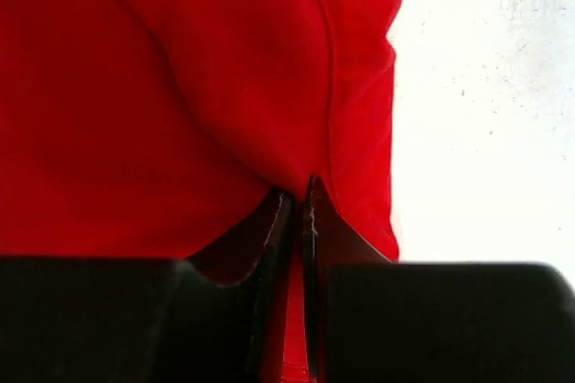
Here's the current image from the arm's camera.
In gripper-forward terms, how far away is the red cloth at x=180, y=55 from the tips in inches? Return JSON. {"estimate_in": 0.9}
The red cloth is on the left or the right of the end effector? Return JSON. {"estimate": "left"}
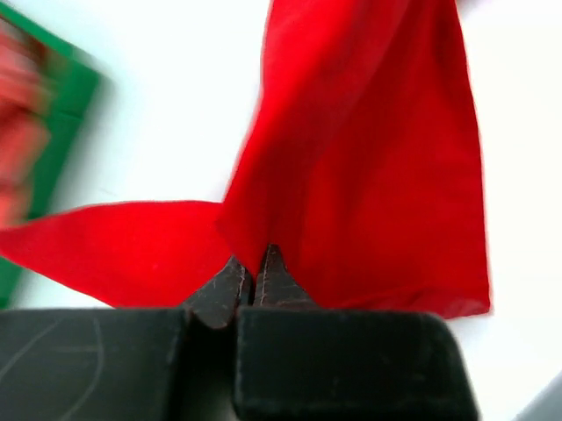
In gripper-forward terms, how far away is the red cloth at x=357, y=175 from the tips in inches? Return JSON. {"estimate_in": 3.7}
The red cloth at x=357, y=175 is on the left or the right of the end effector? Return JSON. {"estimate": "right"}
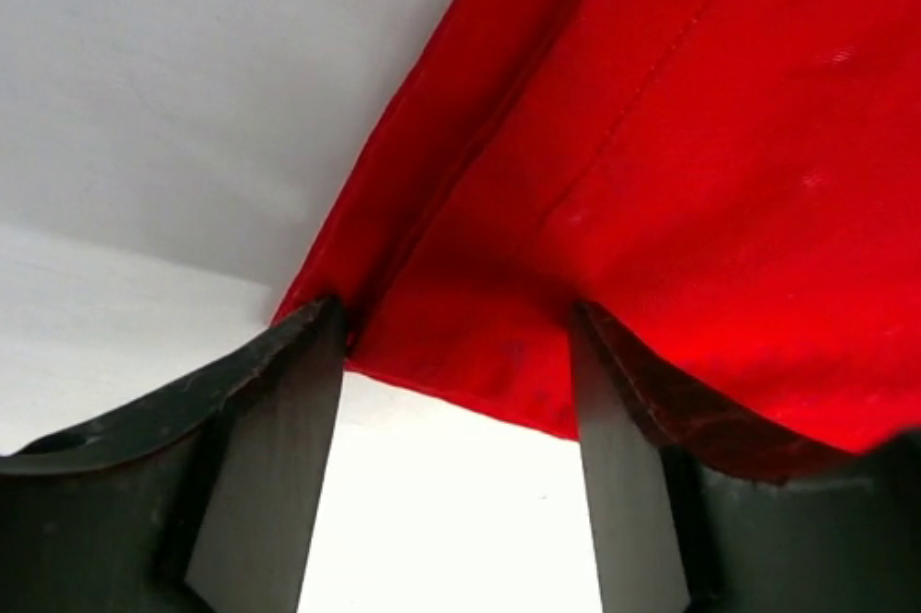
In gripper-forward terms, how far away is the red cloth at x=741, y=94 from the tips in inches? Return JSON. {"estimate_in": 0.6}
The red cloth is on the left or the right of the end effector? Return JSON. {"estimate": "right"}
